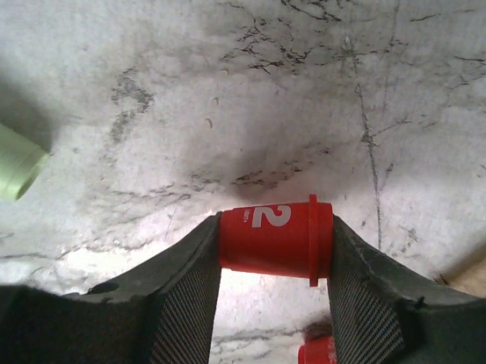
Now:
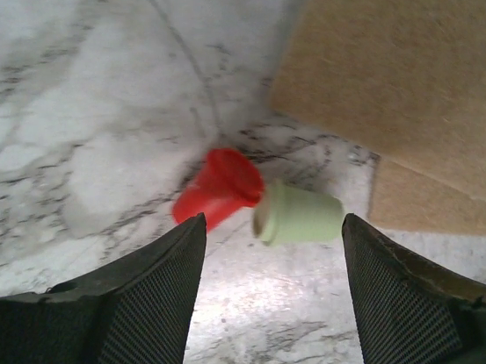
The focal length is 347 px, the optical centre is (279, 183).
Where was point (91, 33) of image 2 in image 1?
[298, 176]
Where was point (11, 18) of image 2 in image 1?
[225, 134]
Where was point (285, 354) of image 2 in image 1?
out of view
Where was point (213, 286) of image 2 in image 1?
out of view
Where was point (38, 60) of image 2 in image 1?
[231, 180]
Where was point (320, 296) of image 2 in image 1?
out of view
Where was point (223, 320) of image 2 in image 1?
out of view
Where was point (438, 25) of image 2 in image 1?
out of view
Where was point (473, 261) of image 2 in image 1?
out of view
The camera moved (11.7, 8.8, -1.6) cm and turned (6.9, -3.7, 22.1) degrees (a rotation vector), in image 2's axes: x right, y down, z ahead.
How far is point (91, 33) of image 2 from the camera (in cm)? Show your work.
Match in image 1: (298, 176)
Lens distortion: small
Without the rotation = (298, 176) rotated by (-6.9, 3.7, -22.1) degrees = (324, 206)
Disparity in x = 324 - 91 = 233 px
Pixels from centre = 324 - 279 = 45 px
Depth = (focal length * move right - pixels from centre * move ahead) / disparity = (347 * 11.7 - 45 * (-1.6)) / 233 = (4059.9 - (-72)) / 233 = 4131.9 / 233 = 17.7 cm
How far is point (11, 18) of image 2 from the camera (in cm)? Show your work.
Match in image 1: (225, 134)
Lens distortion: small
Without the rotation = (225, 134) rotated by (-6.9, 3.7, -22.1) degrees = (241, 195)
Disparity in x = 241 - 11 = 230 px
Pixels from centre = 241 - 279 = -38 px
Depth = (focal length * move right - pixels from centre * move ahead) / disparity = (347 * 11.7 - (-38) * (-1.6)) / 230 = (4059.9 - 60.8) / 230 = 3999.1 / 230 = 17.4 cm
